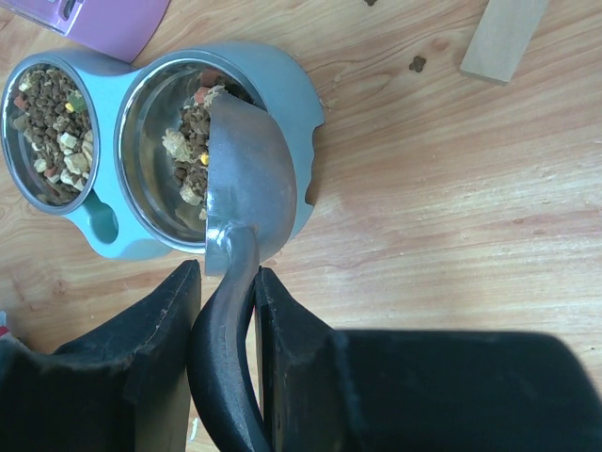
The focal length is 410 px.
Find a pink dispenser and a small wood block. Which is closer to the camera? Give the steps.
Pink dispenser: pixel (110, 25), depth ≈ 30.3 cm
Small wood block: pixel (512, 38), depth ≈ 19.5 cm
Compare the depths: 19.5 < 30.3
Closer to the camera: small wood block
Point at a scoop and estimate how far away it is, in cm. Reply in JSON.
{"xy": [251, 195], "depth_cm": 16.3}
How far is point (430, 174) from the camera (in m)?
0.246
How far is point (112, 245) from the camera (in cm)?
32.6
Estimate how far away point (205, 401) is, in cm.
9.5
